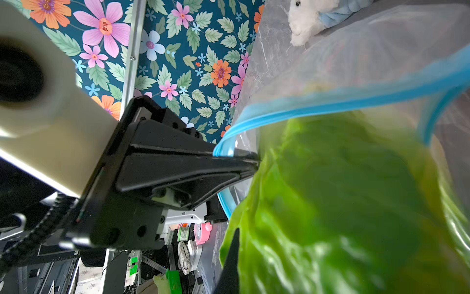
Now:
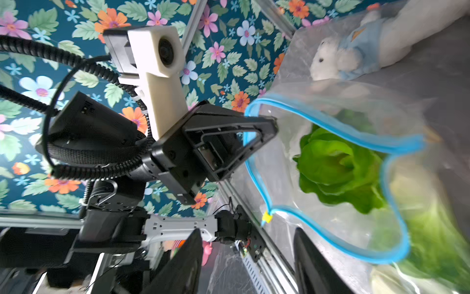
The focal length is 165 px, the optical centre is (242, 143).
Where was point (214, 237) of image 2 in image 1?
[204, 221]
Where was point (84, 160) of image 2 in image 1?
moved
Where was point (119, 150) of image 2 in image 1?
moved
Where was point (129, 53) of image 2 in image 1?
moved
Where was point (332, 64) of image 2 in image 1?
[310, 5]
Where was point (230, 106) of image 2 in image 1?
[210, 79]
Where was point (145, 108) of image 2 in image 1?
moved
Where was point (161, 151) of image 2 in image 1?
moved
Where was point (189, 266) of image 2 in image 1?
on the gripper
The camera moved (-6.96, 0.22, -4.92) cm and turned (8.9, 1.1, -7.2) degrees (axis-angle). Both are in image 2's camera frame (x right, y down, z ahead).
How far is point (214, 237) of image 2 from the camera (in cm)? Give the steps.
Match in image 1: (204, 221)
Lens distortion: small, but non-square pixels can throw off triangulation
Estimated depth ~ 51.3 cm
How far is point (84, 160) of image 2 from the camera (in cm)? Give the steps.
Match in image 1: it moved, so can't triangulate
Estimated depth ~ 16.2 cm
